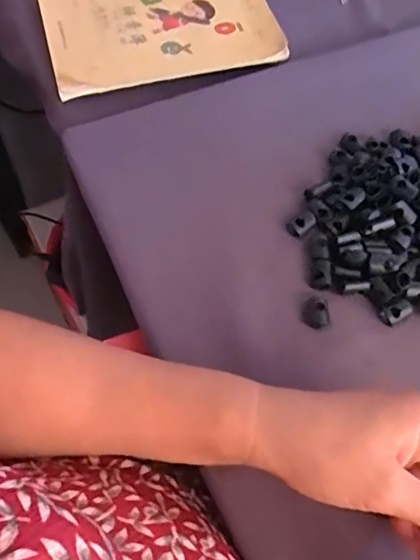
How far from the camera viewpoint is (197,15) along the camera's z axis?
1.727ft

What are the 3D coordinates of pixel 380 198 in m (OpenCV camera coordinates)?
(0.124, -0.060, 0.405)

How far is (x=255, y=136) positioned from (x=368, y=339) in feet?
0.60

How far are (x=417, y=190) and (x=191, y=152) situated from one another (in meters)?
0.17

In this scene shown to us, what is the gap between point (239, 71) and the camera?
0.49 meters

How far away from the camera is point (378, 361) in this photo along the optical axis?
0.37m

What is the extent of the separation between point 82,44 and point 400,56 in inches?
11.03

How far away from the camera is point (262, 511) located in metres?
0.31

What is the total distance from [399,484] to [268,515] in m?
0.08

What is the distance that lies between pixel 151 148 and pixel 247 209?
93mm

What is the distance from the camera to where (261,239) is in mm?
407

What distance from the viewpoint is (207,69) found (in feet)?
1.62

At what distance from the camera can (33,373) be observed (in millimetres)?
295

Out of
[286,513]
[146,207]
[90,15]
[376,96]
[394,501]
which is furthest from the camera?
[90,15]

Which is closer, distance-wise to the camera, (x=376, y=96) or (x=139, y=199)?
(x=139, y=199)

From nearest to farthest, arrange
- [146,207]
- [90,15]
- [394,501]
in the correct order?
[394,501] < [146,207] < [90,15]

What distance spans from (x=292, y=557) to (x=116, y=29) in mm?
464

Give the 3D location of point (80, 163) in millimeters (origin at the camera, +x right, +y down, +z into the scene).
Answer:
(-102, -92, 425)

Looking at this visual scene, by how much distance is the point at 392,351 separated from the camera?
37.2cm

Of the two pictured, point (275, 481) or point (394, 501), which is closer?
point (394, 501)

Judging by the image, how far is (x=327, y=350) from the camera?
1.222ft

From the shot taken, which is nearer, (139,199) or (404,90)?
(139,199)

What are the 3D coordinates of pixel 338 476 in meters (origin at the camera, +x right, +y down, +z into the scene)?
(0.062, 0.095, 0.265)
